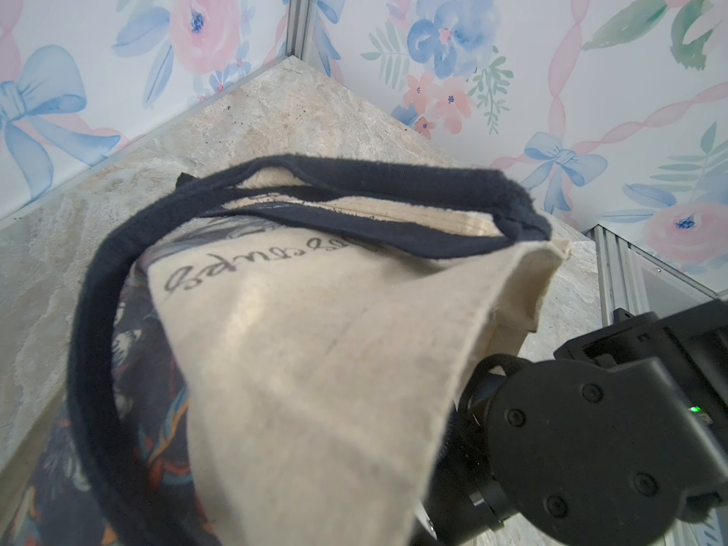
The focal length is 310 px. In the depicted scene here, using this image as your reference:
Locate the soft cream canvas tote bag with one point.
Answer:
(297, 354)

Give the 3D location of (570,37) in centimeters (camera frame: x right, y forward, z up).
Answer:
(31.3, 48.3, 33.6)

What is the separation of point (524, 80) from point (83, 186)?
2.166 ft

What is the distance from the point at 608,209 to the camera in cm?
62.2

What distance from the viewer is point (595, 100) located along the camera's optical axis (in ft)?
1.712

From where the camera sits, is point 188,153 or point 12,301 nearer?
point 12,301

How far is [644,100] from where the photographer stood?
0.501 metres

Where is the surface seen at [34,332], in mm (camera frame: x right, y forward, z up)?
(-284, 248, -48)

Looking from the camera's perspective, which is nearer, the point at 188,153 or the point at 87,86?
the point at 87,86

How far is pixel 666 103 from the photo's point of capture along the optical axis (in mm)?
493

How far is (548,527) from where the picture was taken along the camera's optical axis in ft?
0.336

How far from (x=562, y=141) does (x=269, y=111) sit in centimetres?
52.2

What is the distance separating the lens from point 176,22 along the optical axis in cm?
38.4

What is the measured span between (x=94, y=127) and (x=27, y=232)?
0.136 meters

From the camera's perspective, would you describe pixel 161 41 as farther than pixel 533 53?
No

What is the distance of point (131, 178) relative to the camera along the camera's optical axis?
0.352 metres

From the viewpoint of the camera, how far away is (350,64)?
0.623m
